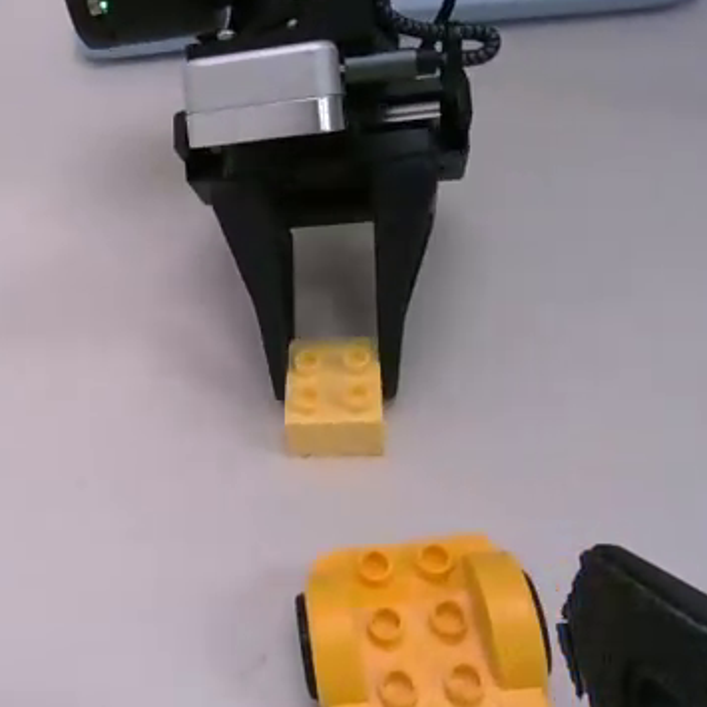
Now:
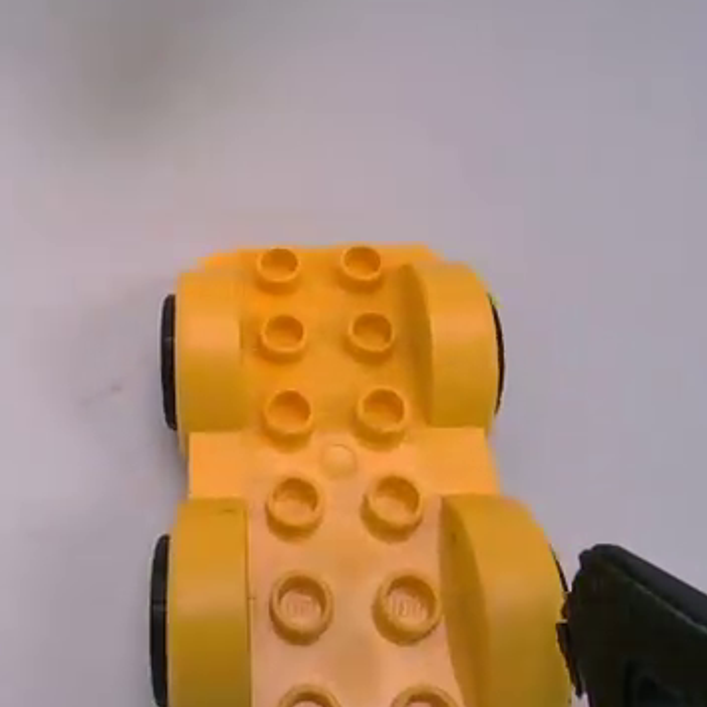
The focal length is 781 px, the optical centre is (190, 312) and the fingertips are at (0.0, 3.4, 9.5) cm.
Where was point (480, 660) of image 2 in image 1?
out of view
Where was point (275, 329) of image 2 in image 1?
[379, 619]
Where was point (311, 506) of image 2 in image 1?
out of view
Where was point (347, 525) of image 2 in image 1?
out of view
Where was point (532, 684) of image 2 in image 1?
out of view
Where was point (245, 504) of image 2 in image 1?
out of view
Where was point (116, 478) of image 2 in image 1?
out of view
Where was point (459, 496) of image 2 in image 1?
out of view
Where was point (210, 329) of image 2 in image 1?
[333, 621]
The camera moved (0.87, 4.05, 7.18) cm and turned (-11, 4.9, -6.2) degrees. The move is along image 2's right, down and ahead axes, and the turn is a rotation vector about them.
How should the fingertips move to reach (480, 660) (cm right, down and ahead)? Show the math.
Match in image 1: out of view, so can't triangulate
Depth ~ 10.8 cm
Right of the camera = (x - centre x) * depth / focal length = (480 - 190) * 10.8 / 781 = 4.0 cm
Down from the camera = (y - centre y) * depth / focal length = (660 - 312) * 10.8 / 781 = 4.8 cm
Offset = (right, down, depth) - fingertips = (4.0, 4.8, 10.8) - (0.0, 3.4, 9.5) = (4.0, 1.4, 1.3) cm
Between the fingers? no
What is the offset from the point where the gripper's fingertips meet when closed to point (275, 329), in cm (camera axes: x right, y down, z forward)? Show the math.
Match in image 1: (379, 619)
Lens distortion: small
Corrected for the turn = (379, 619) rotated by (11, -4.9, 6.2) degrees = (277, 467)
Disparity in y = 467 - 329 = 138 px
Pixels from centre = 467 - 312 = 155 px
Depth = (focal length * move down - pixels from centre * move ahead) / disparity = (781 * 4.05 - 155 * 7.18) / 138 = (3163.05 - 1112.9) / 138 = 2050.15 / 138 = 14.9 cm
Right of the camera = (x - centre x) * depth / focal length = (275 - 190) * 14.9 / 781 = 1.6 cm
Down from the camera = (y - centre y) * depth / focal length = (329 - 312) * 14.9 / 781 = 0.3 cm
Offset = (right, down, depth) - fingertips = (1.6, 0.3, 14.9) - (0.0, 3.4, 9.5) = (1.6, -3.1, 5.4) cm
Between the fingers? no
